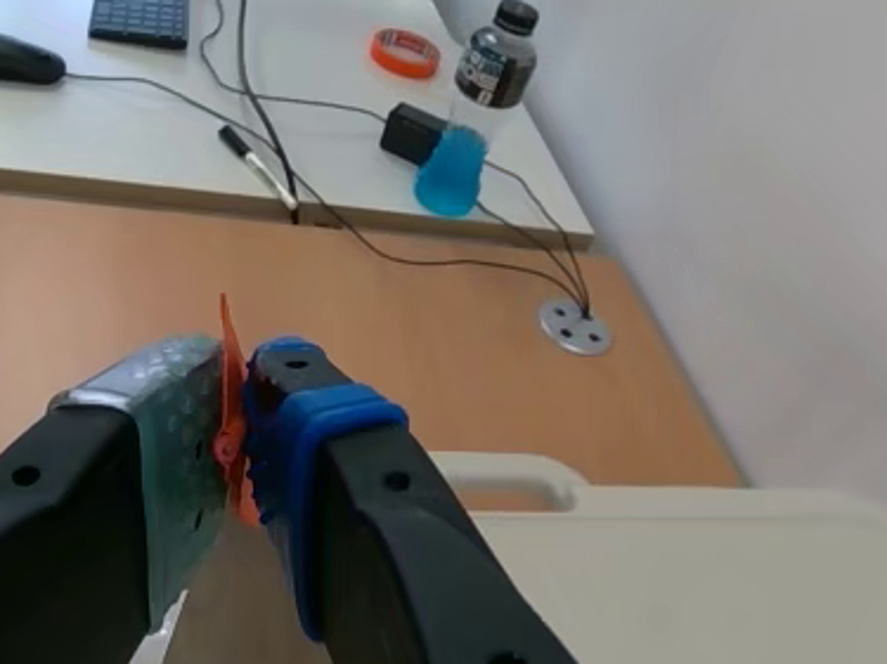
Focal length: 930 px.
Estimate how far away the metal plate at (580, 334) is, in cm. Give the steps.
Actual span ≈ 7.4 cm
Opposite edges: (540, 309), (608, 348)
Span in pixels = √((608 − 540)² + (348 − 309)²) = 78 px
Depth = focal length × actual span ÷ span in pixels = 930 × 7.4 ÷ 78 = 88.2 cm
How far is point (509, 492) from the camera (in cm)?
46.2
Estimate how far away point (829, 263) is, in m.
0.739
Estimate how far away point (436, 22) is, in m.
1.290
